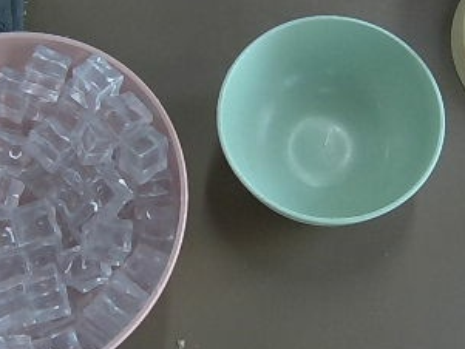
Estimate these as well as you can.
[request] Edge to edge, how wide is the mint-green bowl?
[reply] It measures about 5.3 inches.
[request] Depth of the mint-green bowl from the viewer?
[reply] Approximately 18.5 inches.
